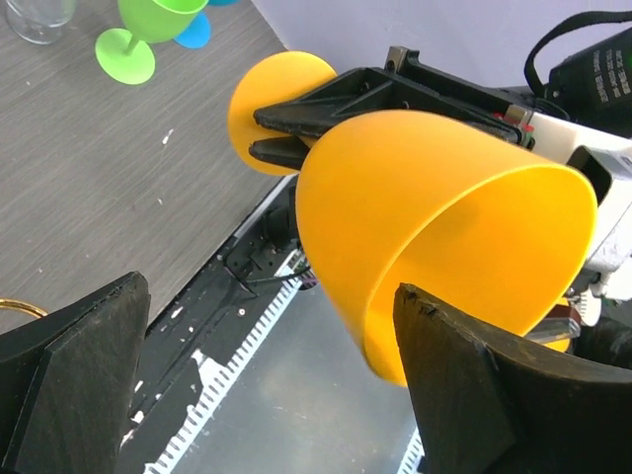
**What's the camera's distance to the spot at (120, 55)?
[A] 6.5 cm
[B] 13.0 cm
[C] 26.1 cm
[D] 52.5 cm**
D

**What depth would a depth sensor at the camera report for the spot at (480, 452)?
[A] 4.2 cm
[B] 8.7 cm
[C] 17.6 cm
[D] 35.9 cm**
B

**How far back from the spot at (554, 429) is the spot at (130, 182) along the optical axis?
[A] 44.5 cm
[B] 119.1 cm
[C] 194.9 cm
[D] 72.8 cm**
A

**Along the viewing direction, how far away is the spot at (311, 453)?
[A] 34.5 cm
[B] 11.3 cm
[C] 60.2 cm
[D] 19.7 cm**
C

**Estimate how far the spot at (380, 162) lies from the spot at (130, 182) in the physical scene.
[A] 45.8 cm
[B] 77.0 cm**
A

